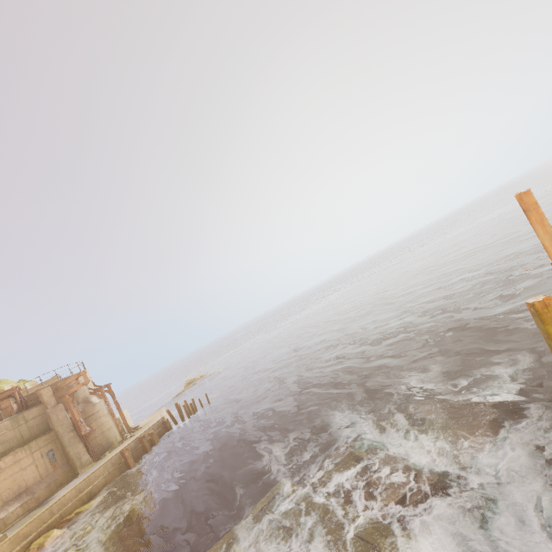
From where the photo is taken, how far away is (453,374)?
12312 millimetres

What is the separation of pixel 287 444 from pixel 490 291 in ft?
58.0

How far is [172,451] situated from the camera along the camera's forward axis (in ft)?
73.9

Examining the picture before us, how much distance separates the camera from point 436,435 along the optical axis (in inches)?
340

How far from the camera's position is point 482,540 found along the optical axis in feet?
18.8

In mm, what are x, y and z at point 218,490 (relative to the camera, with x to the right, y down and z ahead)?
(-2723, 10174, 13102)

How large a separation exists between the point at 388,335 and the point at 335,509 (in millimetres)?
16371

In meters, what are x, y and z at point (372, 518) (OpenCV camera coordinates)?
(2.38, 6.01, 6.84)

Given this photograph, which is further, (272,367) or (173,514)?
(272,367)

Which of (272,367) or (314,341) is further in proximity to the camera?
(314,341)

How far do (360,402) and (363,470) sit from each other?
5.93 meters

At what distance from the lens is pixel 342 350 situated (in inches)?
981

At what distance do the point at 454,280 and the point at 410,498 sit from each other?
26.3m

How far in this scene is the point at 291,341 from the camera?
1772 inches

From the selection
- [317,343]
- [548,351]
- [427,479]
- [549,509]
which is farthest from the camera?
[317,343]

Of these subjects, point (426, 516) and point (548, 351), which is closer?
point (426, 516)

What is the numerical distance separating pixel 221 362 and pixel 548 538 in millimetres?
72101

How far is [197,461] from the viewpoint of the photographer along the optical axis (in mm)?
17906

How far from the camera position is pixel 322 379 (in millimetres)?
20594

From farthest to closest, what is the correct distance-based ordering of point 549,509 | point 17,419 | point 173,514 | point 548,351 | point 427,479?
point 17,419 > point 173,514 > point 548,351 > point 427,479 > point 549,509

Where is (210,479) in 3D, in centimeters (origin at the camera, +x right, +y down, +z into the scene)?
(-345, 1081, 1462)

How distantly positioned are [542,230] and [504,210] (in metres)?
83.3

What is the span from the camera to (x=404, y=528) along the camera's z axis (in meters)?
6.39
